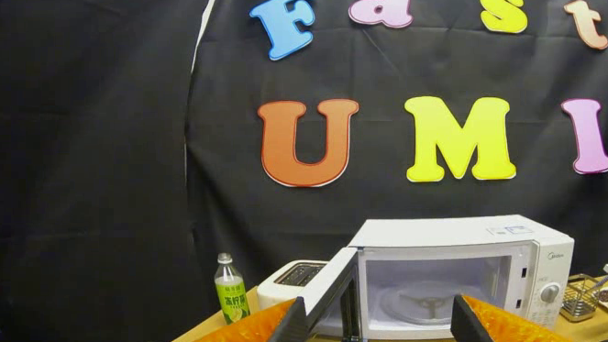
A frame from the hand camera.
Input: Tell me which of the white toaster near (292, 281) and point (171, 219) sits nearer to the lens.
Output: The white toaster near (292, 281)
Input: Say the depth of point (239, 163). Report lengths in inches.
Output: ~35.0 inches
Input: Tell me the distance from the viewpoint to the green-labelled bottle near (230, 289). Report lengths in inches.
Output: ~20.5 inches
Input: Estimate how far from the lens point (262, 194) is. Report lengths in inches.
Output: ~34.3 inches
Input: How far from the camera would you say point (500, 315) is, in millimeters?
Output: ~96 millimeters
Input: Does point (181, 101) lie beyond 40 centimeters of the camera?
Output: Yes
